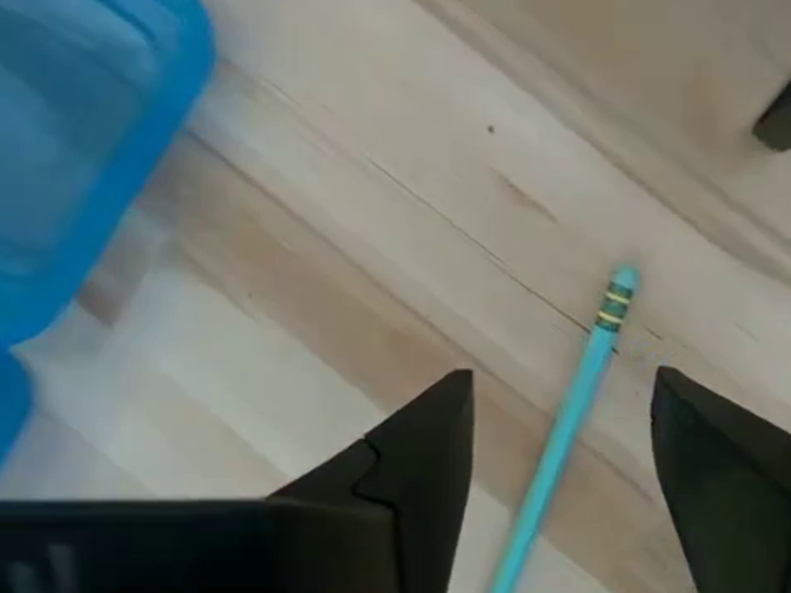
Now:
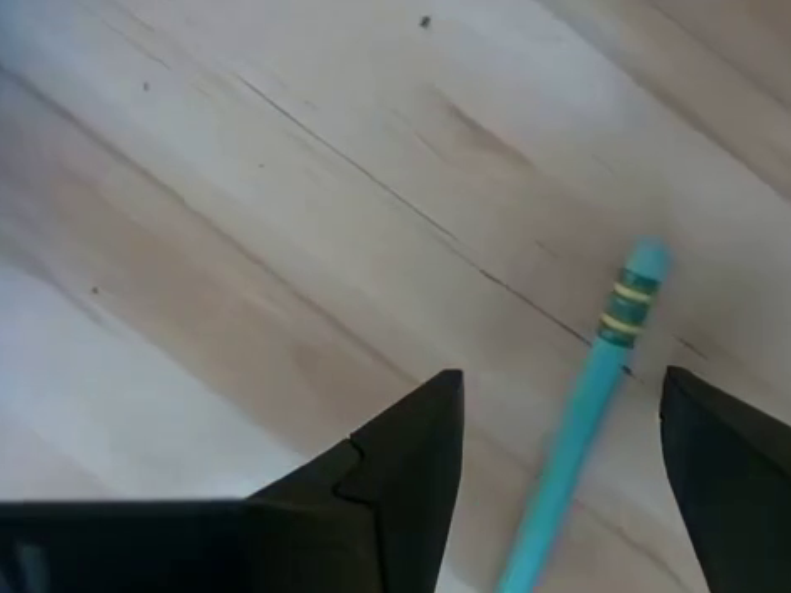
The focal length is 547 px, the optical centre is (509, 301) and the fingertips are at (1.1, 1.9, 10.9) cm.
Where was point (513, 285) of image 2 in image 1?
[539, 292]
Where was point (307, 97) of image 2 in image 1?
[411, 171]
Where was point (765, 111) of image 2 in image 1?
[695, 189]
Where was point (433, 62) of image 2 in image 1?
[494, 153]
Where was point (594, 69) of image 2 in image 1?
[591, 160]
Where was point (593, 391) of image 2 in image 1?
[591, 365]
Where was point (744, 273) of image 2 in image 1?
[687, 286]
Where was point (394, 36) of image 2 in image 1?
[470, 136]
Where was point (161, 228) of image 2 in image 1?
[303, 252]
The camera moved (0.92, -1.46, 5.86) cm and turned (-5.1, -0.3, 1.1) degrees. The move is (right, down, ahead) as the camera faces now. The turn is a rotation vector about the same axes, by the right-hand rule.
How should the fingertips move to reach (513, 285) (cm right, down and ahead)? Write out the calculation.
Match in image 1: (539, 292)
Lens distortion: small
Without the rotation = (539, 292) rotated by (5.1, 0.3, -1.1) degrees = (541, 242)
Parallax in y = 242 − 285 = -43 px
Pixels from centre = 242 − 301 = -59 px
Depth = (focal length × move down − pixels from centre × move ahead) ÷ parallax = (547 × (-1.46) − (-59) × 5.86) ÷ (-43) = (-798.62 − (-345.74)) ÷ (-43) = -452.88 ÷ (-43) = 10.5 cm
Right of the camera = (x − centre x) × depth ÷ focal length = (513 − 509) × 10.5 ÷ 547 = 0.1 cm
Down from the camera = (y − centre y) × depth ÷ focal length = (285 − 301) × 10.5 ÷ 547 = -0.3 cm
Offset = (right, down, depth) − fingertips = (0.1, -0.3, 10.5) − (1.1, 1.9, 10.9) = (-1.0, -2.2, -0.4) cm
If I closed now, would that point be between the fingertips? no
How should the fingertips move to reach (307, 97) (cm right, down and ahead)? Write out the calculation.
Match in image 1: (411, 171)
Lens distortion: small
Without the rotation = (411, 171) rotated by (5.1, 0.3, -1.1) degrees = (408, 120)
Parallax in x = 408 − 307 = 101 px
Pixels from centre = 408 − 509 = -101 px
Depth = (focal length × move right − pixels from centre × move ahead) ÷ parallax = (547 × 0.92 − (-101) × 5.86) ÷ 101 = (503.24 − (-591.86)) ÷ 101 = 1095.1 ÷ 101 = 10.8 cm
Right of the camera = (x − centre x) × depth ÷ focal length = (307 − 509) × 10.8 ÷ 547 = -4.0 cm
Down from the camera = (y − centre y) × depth ÷ focal length = (97 − 301) × 10.8 ÷ 547 = -4.0 cm
Offset = (right, down, depth) − fingertips = (-4.0, -4.0, 10.8) − (1.1, 1.9, 10.9) = (-5.1, -5.9, -0.1) cm
If I closed now, would that point be between the fingertips? no
